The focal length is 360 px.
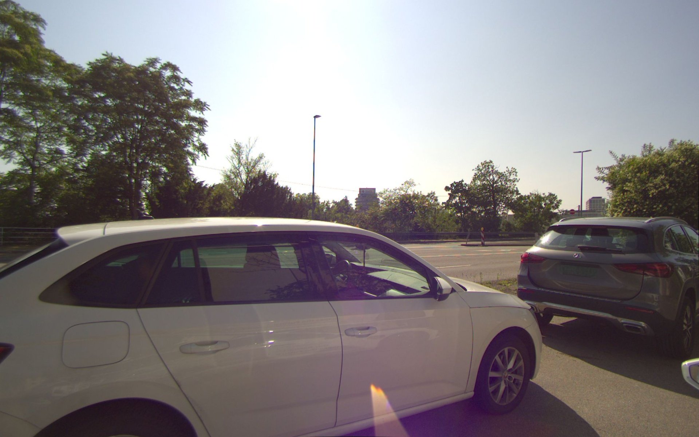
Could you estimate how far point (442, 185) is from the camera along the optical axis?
1871 inches

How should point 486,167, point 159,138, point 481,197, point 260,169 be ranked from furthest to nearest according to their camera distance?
point 486,167 > point 481,197 > point 260,169 > point 159,138

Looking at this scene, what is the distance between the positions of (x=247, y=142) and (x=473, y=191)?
28.8m

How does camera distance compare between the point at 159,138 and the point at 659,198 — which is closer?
the point at 659,198

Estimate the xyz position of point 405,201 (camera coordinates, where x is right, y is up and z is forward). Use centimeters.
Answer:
(547, 196, 3704)

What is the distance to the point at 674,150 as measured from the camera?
10998mm

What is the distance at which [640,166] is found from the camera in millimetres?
11322

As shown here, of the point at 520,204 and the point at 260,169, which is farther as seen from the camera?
the point at 520,204

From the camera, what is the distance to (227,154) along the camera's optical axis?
31.8 m

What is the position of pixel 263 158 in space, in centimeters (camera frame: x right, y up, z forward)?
(-842, 577, 3412)

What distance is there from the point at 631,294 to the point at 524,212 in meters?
49.8

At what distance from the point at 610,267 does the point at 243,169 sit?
3169 centimetres

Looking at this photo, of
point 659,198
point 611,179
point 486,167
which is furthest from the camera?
point 486,167

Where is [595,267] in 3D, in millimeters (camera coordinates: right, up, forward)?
(2918, -536, 4297)

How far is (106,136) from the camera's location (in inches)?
877

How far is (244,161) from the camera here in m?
30.8

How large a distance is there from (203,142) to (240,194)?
17.1 ft

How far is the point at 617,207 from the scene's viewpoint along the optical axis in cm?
1140

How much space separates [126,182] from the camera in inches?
1052

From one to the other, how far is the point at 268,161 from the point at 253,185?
11.8 ft

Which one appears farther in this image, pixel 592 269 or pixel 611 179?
pixel 611 179

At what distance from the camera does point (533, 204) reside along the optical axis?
189 ft

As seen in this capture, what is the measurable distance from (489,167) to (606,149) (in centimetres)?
3799
